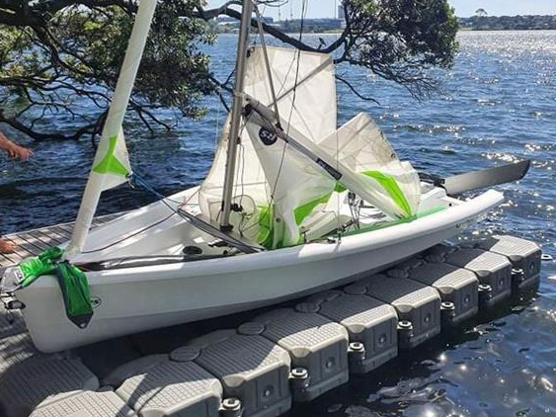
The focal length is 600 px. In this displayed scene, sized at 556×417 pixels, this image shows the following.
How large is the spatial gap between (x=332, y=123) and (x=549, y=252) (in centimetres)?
589

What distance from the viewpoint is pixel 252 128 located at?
8.14 m

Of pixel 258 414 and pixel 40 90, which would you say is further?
pixel 40 90

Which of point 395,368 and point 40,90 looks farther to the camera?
point 40,90

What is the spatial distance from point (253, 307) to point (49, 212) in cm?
813

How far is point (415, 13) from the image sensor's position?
17634 millimetres

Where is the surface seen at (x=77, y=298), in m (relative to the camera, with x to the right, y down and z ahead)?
(-2.14, 0.96, 6.47)

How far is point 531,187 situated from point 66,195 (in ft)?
41.9

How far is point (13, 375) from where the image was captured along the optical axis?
6.56 metres

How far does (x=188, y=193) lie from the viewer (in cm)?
1007

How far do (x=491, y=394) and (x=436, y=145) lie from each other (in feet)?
54.3

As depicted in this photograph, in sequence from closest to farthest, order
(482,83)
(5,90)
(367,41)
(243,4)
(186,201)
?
(243,4) → (186,201) → (367,41) → (5,90) → (482,83)

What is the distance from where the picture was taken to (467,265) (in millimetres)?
9733

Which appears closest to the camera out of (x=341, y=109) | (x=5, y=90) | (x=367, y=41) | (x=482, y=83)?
(x=367, y=41)

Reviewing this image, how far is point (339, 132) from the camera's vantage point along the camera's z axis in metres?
9.26

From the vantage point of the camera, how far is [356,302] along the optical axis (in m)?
8.35

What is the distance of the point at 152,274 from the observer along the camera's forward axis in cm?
697

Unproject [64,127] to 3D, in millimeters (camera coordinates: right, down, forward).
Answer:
(-9636, -3648, 27234)

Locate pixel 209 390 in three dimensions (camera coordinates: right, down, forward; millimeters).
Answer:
(-703, 1884, 6248)

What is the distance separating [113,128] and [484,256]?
6.65 metres

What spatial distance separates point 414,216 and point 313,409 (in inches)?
151

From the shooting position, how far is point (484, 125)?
88.6ft

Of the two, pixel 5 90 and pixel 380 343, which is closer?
pixel 380 343
